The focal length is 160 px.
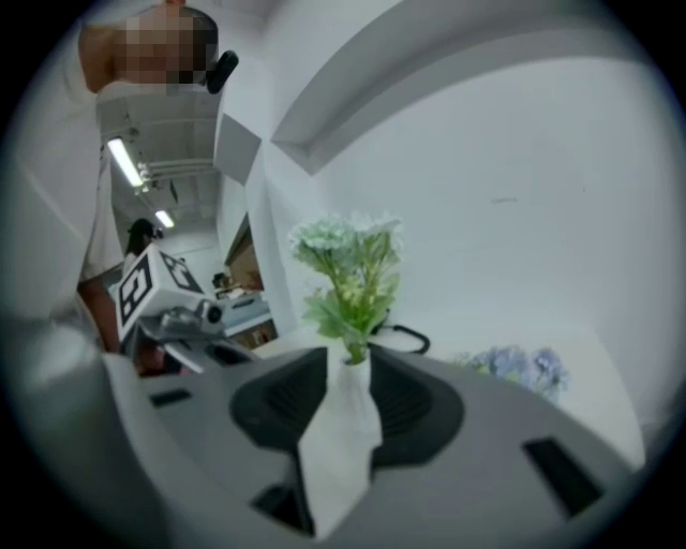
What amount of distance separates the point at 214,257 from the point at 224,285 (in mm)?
1410

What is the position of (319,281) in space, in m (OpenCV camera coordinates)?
(-0.099, 0.046, 0.619)

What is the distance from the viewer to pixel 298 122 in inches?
17.51

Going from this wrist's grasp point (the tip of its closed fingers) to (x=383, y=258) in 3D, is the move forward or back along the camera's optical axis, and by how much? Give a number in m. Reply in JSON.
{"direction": "forward", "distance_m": 0.040}

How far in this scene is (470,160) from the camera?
24.5 cm

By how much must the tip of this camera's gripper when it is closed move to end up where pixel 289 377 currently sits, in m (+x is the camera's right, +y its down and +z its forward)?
(-0.019, -0.001, -0.040)

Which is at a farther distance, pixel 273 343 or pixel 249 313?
pixel 249 313

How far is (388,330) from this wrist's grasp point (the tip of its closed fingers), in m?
0.349

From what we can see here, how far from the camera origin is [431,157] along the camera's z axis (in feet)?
0.980

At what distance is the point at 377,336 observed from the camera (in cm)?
40.1

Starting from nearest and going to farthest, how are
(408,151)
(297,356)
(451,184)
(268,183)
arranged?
(297,356)
(451,184)
(408,151)
(268,183)

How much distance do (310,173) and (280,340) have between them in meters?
0.646

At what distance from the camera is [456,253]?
0.319 m

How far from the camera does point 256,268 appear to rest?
1680 mm

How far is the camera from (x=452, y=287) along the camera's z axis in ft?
1.113

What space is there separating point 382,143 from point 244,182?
30.31 inches

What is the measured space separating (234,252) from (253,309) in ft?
8.126

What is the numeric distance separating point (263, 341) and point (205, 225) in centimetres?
436.7

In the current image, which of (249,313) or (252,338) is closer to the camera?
(249,313)

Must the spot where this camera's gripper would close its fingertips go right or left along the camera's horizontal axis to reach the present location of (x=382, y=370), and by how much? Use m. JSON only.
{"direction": "right", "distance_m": 0.030}

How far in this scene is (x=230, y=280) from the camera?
371.8cm

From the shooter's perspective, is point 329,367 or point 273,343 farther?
point 273,343

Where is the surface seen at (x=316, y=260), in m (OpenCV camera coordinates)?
(-0.027, -0.009, 0.151)

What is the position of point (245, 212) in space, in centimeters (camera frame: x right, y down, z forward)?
(-74.4, -42.5, 106.2)

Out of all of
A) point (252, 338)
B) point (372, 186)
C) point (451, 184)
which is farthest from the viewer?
point (252, 338)

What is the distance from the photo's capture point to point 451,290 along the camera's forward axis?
34.2cm

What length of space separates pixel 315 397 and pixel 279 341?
17.79 inches
